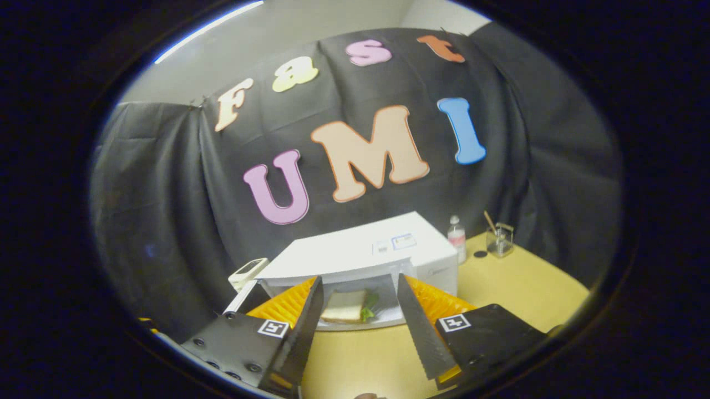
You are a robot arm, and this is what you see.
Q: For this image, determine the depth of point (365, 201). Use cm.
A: 64.9
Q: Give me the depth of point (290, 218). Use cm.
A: 67.1
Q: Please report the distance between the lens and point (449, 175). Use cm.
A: 60.6
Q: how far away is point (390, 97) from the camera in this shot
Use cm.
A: 57.4
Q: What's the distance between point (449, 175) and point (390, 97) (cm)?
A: 41.8
